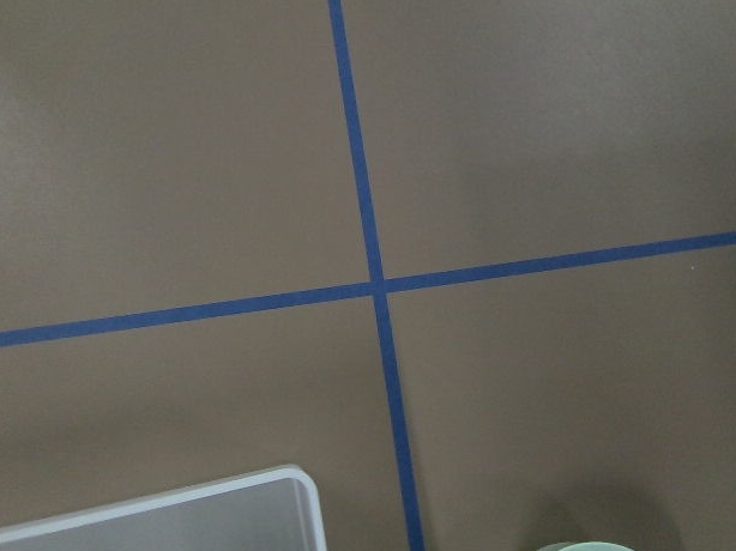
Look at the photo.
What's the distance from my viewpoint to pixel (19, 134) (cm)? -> 39.4 cm
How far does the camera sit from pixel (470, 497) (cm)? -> 37.5 cm
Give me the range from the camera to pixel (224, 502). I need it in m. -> 0.360 m
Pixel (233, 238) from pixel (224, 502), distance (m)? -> 0.177 m
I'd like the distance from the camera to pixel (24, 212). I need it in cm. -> 38.4 cm
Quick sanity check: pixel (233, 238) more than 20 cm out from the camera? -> Yes
